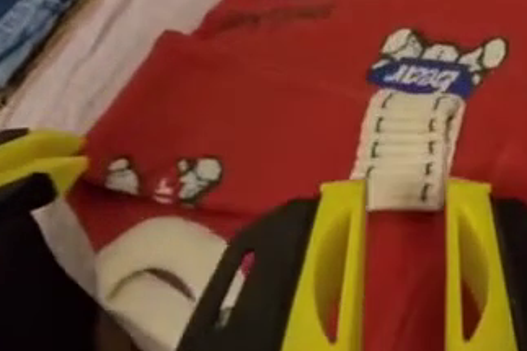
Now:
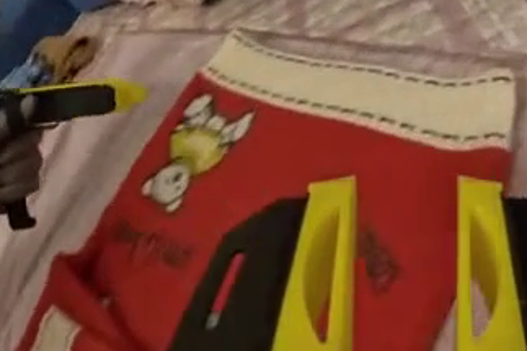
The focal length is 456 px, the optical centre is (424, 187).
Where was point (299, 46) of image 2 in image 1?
out of view
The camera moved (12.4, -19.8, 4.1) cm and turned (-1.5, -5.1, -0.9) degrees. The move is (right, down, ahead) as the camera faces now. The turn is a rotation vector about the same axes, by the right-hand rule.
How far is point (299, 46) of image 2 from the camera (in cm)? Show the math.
In image 1: out of view, so can't triangulate
Estimated depth ≈ 39.4 cm
